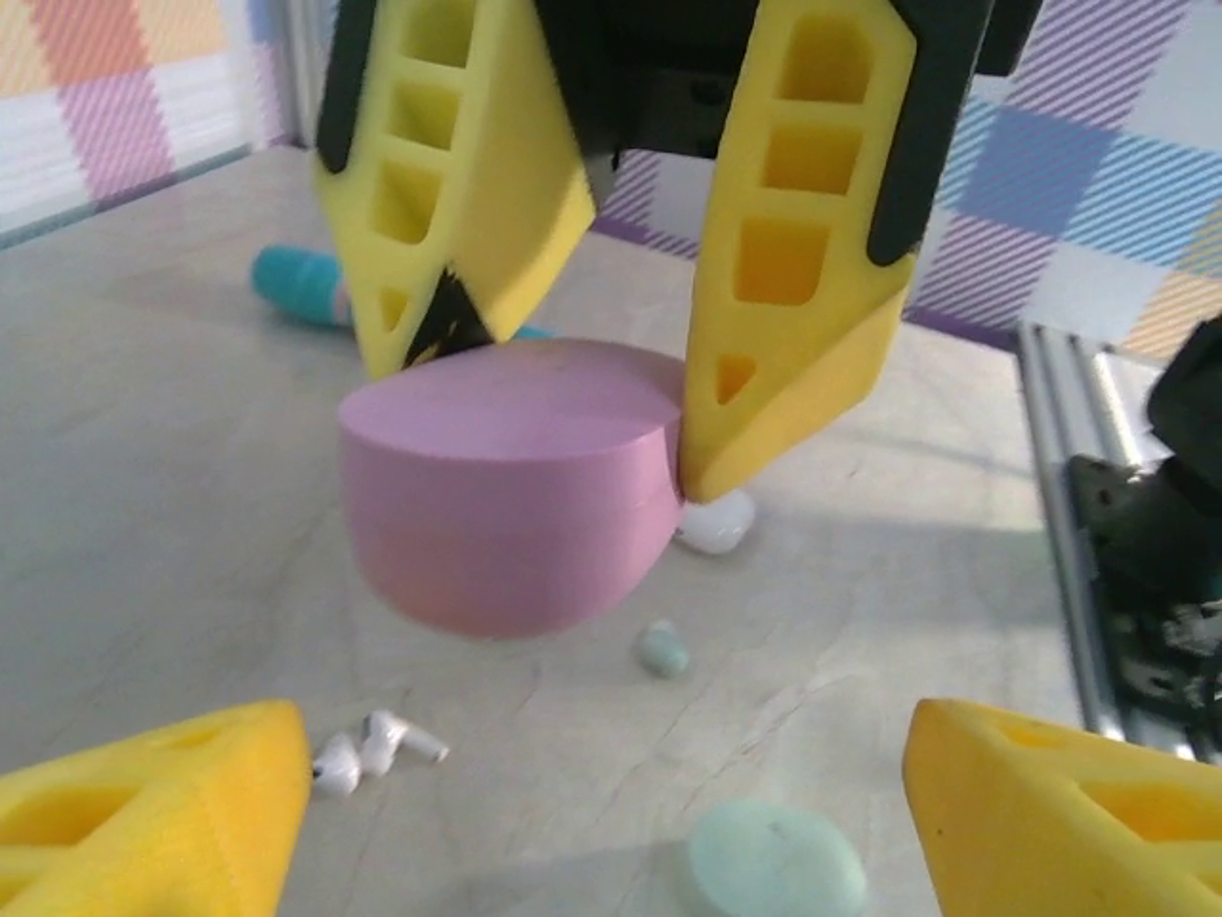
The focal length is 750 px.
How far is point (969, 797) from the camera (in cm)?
7.7
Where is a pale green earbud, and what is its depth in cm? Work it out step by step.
Location: (663, 652)
Edges: (648, 625), (673, 676)
Size in pixels = √((673 − 648)² + (676 − 625)²) = 57 px
Actual size ≈ 2.4 cm
Depth = focal length × actual size / size in pixels = 750 × 2.4 / 57 = 31.6 cm
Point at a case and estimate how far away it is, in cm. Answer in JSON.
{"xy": [506, 488], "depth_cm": 7.3}
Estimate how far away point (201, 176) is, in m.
0.65
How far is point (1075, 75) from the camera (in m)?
0.56
